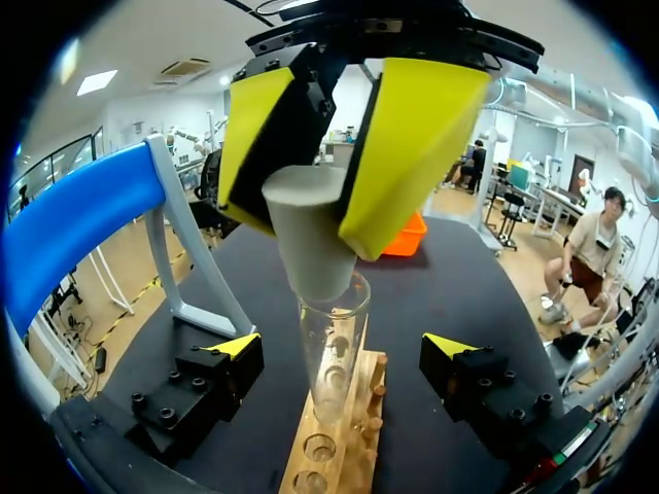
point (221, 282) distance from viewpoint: 22.5 centimetres
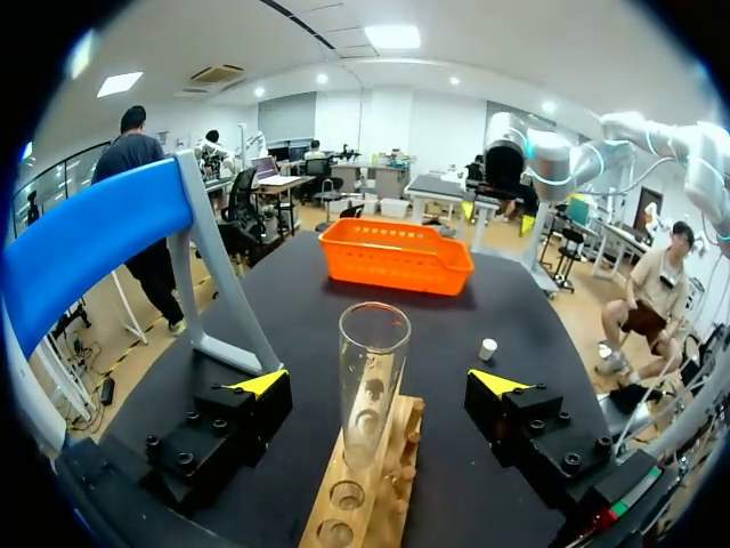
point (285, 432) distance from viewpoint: 21.3 centimetres
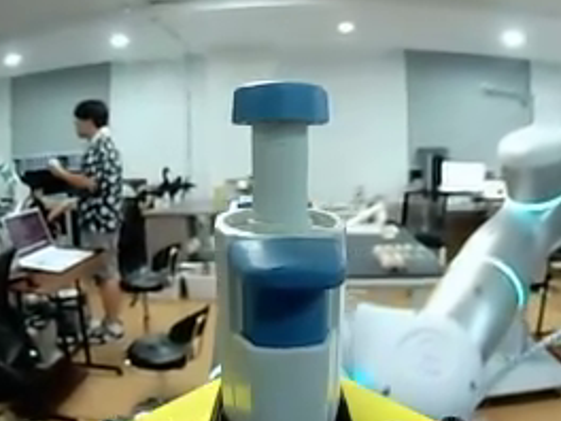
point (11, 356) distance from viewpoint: 141.2 centimetres
